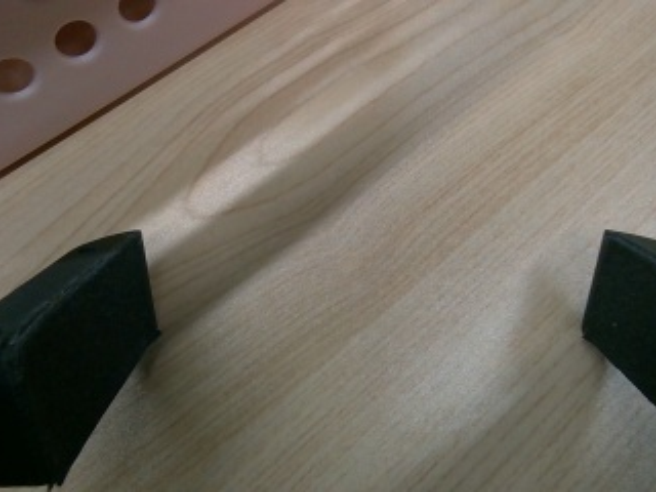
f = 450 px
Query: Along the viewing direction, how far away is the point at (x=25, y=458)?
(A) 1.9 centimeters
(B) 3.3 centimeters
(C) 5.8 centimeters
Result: C
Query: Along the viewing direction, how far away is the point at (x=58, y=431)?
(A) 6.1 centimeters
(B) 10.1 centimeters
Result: A
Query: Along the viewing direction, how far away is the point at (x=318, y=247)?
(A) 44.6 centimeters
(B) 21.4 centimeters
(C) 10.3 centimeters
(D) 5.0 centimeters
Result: C
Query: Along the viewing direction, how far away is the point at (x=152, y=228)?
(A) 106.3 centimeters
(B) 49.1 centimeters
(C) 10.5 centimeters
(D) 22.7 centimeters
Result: C
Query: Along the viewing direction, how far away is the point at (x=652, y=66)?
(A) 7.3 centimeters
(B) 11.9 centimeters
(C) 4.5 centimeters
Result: B
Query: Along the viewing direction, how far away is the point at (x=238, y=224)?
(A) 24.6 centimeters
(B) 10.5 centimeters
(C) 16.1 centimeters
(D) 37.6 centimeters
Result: B
